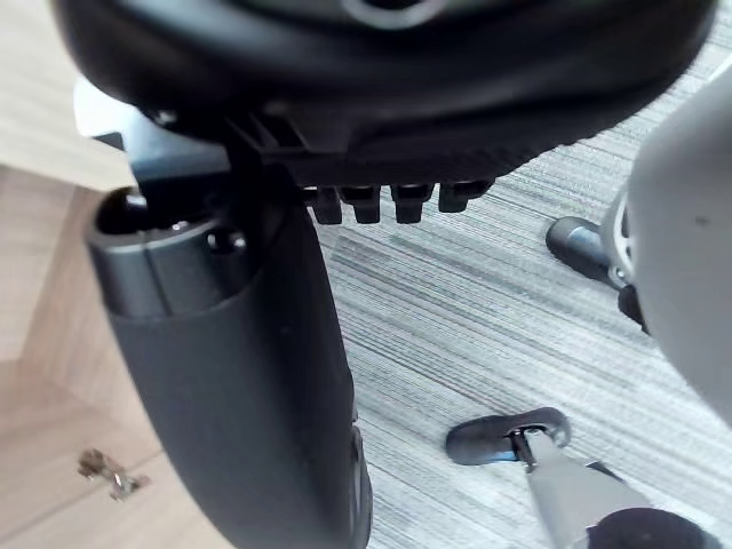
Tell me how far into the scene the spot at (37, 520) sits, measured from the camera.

400 mm

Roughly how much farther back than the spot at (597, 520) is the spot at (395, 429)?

289 mm

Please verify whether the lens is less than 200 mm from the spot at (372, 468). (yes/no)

No

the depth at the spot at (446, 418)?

586 mm

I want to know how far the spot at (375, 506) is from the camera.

605 mm

